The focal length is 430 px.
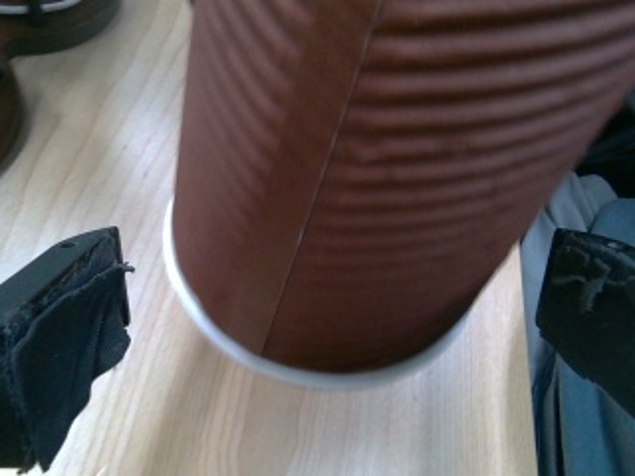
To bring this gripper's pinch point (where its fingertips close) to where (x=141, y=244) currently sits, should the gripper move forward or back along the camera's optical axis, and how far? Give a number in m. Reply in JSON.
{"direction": "forward", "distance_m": 0.071}

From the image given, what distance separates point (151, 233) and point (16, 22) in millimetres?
124

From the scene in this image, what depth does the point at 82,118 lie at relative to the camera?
0.654ft

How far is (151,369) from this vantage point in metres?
0.164

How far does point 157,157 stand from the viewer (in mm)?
204

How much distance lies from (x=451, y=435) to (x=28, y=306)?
185mm

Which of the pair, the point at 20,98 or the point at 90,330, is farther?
the point at 20,98

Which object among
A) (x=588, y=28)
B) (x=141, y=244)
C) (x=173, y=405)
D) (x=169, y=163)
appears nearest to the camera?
(x=588, y=28)

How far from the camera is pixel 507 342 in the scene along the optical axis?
0.226 m

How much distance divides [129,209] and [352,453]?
14.2cm

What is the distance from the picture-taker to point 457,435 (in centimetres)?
19.5

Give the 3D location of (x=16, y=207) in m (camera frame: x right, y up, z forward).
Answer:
(-0.127, 0.013, 0.172)

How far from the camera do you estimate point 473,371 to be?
212 millimetres

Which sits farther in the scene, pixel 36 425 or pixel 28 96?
pixel 28 96

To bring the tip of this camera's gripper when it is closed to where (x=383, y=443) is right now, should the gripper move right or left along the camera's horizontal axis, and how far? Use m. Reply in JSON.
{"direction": "right", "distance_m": 0.026}

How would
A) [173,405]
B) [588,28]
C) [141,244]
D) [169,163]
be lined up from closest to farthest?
[588,28]
[173,405]
[141,244]
[169,163]

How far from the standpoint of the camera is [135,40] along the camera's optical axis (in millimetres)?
229

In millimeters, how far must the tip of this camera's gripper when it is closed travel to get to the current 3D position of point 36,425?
72

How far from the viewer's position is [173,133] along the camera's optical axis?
213mm

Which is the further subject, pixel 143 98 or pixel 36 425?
pixel 143 98

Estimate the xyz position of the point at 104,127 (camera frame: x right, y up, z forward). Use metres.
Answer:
(-0.103, 0.053, 0.201)

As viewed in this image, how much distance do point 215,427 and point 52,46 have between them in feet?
0.650

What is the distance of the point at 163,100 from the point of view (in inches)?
8.63

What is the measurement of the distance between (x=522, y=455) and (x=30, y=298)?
0.709 ft

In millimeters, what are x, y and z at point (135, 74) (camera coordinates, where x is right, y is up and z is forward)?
(-96, 86, 220)

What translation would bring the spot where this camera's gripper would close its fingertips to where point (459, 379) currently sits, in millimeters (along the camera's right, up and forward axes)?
(65, -65, 96)
